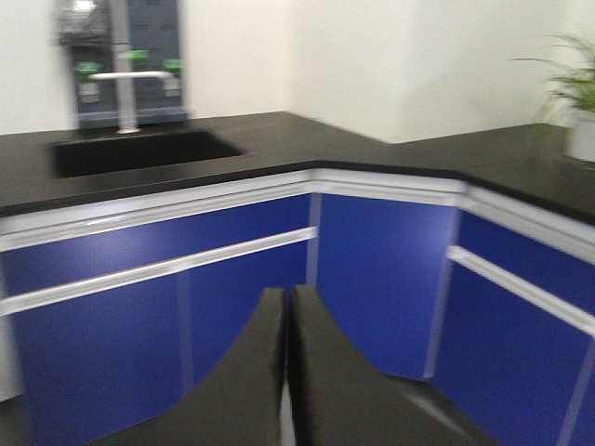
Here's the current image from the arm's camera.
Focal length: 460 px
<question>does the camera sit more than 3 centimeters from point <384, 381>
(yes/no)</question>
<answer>yes</answer>
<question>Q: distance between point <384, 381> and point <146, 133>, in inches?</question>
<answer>roughly 61.3 inches</answer>
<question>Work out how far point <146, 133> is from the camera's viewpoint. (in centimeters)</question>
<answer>roughly 153.3 centimeters</answer>
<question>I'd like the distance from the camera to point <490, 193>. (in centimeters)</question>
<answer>roughly 107.9 centimeters</answer>
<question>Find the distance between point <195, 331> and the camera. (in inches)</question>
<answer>roughly 49.8 inches</answer>
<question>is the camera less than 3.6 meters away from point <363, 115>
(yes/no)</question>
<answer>yes</answer>
